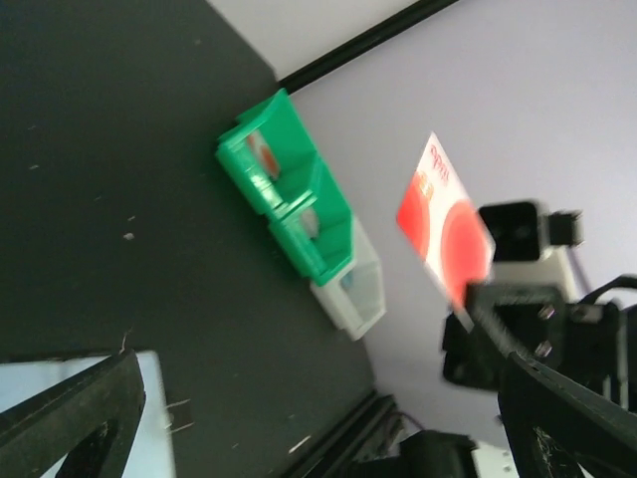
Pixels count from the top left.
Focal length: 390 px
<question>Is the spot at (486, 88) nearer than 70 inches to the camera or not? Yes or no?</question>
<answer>Yes.</answer>
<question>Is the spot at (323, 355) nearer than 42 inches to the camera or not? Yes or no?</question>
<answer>Yes.</answer>
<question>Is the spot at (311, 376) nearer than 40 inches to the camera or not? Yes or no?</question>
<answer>Yes.</answer>
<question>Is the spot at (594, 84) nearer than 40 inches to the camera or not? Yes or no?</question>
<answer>Yes.</answer>
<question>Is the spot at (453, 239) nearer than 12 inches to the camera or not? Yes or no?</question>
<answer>Yes.</answer>
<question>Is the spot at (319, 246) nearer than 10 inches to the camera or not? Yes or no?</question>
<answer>No.</answer>
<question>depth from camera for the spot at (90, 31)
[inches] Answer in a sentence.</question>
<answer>It's about 14.0 inches away.</answer>
